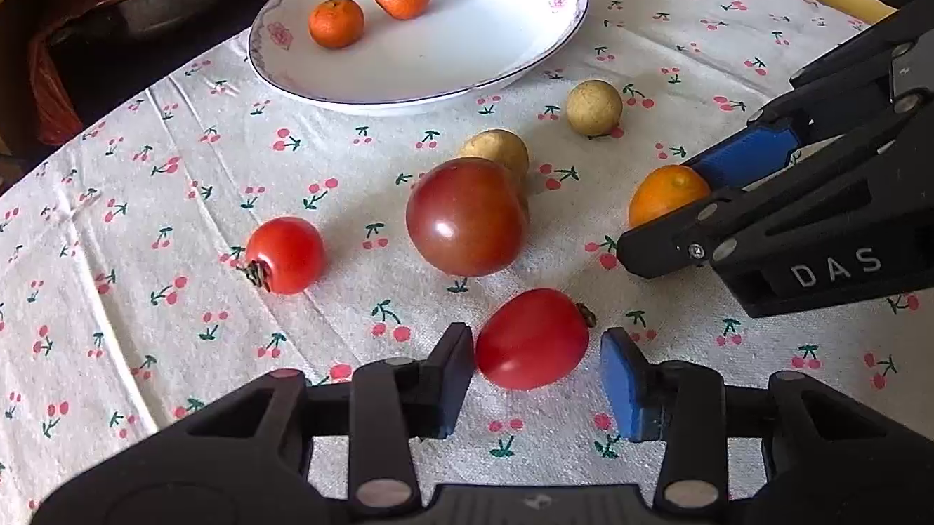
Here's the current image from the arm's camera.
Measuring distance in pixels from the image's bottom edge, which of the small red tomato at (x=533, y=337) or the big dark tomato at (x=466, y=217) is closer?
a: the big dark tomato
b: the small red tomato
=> b
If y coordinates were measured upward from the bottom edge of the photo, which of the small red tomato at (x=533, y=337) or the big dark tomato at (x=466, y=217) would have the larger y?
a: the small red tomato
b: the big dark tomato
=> b
